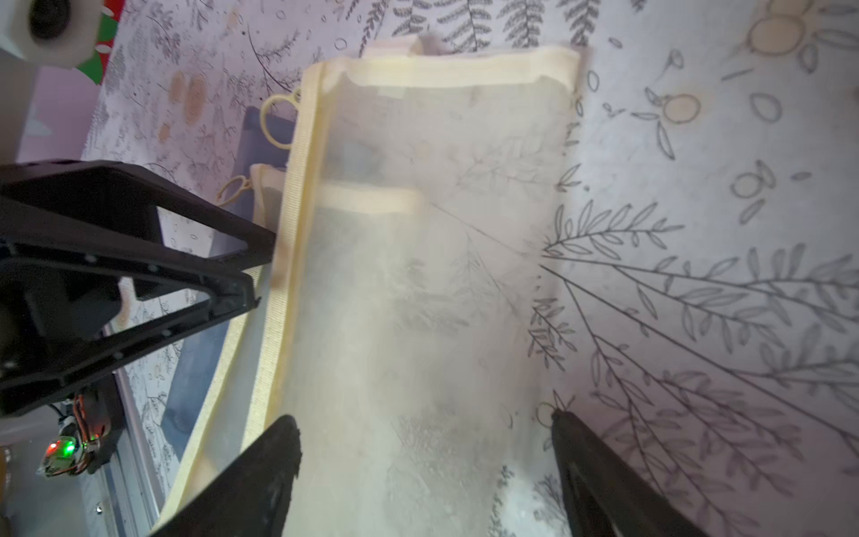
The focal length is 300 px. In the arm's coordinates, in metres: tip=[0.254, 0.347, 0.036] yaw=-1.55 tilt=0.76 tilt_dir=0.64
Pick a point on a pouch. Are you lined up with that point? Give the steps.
Pouch: at (418, 279)
Where the gripper would land if lowered vertically: (458, 410)
Error right in the picture ≈ -0.016 m
Error up in the picture ≈ 0.048 m
Picture right, in the arm's axes = (cos(yaw), sin(yaw)) = (cos(-1.55), sin(-1.55)) = (0.021, -1.000)
Picture up, in the arm's axes = (-sin(yaw), cos(yaw)) = (1.000, 0.021)
Move = error right * picture right + error up * picture up = -0.016 * (0.021, -1.000) + 0.048 * (1.000, 0.021) = (0.048, 0.017) m
Target = tip + move = (0.254, 0.347) + (0.048, 0.017) = (0.302, 0.364) m
Length of the move = sqrt(0.048^2 + 0.017^2) = 0.051 m
Lined up (within 0.02 m)? 0.051 >= 0.02, so no
